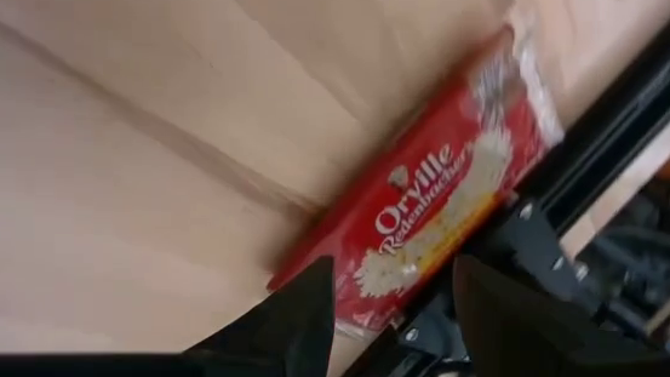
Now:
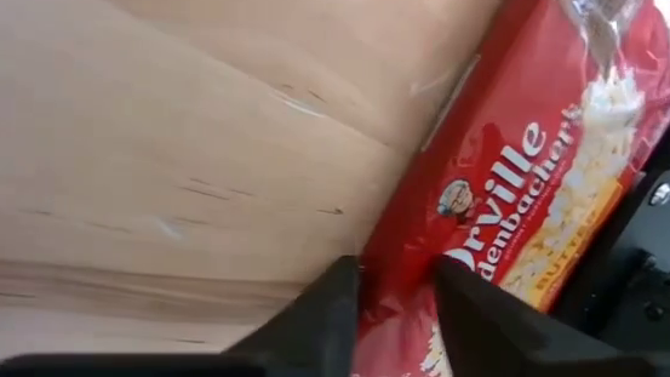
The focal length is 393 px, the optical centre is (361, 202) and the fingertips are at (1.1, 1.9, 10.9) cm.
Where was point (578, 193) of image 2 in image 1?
[467, 195]
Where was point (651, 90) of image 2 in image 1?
[519, 145]
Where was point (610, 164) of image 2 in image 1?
[488, 183]
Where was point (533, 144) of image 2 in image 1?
[445, 156]
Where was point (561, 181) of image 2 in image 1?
[457, 184]
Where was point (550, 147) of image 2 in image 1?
[454, 161]
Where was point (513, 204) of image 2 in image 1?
[427, 188]
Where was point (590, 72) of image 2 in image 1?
[484, 127]
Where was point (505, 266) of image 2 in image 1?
[417, 228]
